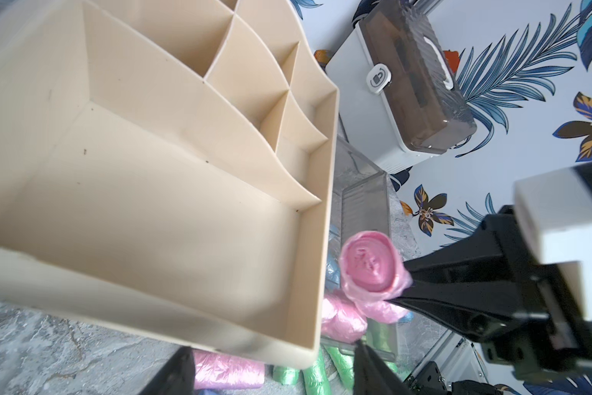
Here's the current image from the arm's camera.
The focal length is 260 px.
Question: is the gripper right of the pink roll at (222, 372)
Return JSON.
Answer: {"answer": true}

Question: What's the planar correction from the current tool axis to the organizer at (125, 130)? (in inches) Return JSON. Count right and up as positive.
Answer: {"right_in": -3.1, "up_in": 2.5}

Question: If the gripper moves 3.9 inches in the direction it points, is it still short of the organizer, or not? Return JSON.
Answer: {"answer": false}

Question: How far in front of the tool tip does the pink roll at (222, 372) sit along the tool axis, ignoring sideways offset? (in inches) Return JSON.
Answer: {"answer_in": 5.4}

